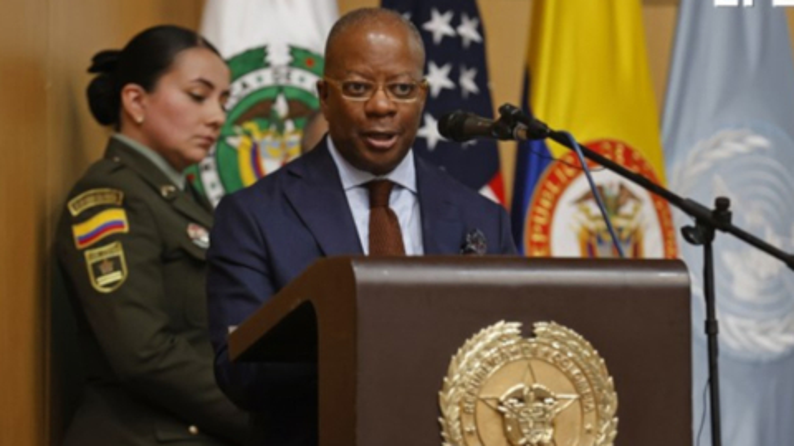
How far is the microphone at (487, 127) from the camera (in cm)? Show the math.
Edge pixels: (438, 129), (550, 129)
Actual size across the line of sight ≈ 19.0 cm
Apparent size = 550 - 438 = 112 px
Focal length ≈ 3200 px
Distance = focal length × actual size / apparent size = 3200 × 19.0 / 112 = 542.9 cm
